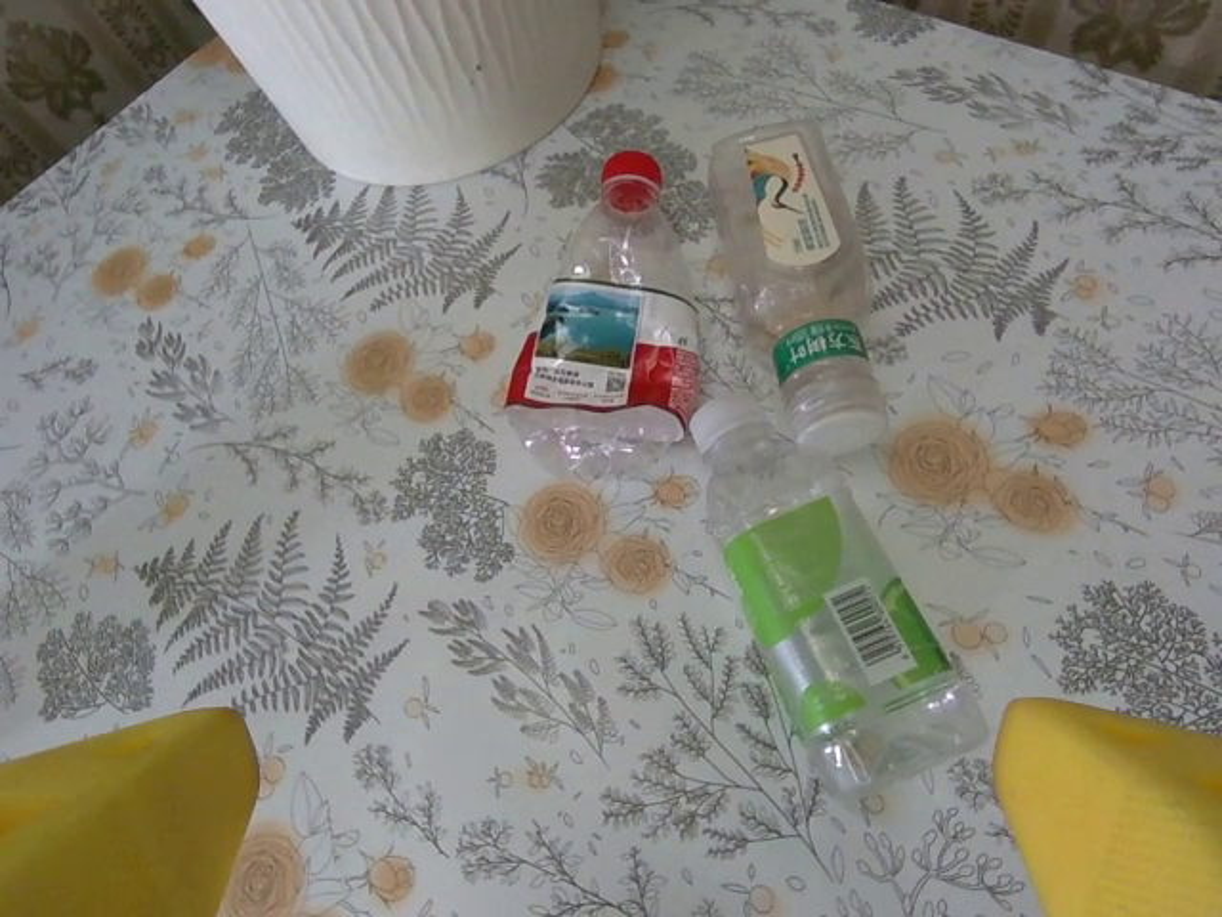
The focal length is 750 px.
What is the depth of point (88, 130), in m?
0.609
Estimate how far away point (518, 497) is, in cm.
36.1
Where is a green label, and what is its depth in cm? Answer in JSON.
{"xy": [825, 339], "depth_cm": 31.4}
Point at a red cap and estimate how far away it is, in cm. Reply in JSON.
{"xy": [634, 163], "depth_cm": 38.1}
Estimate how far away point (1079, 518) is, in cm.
31.2
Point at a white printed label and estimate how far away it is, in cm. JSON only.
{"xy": [795, 218], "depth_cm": 33.1}
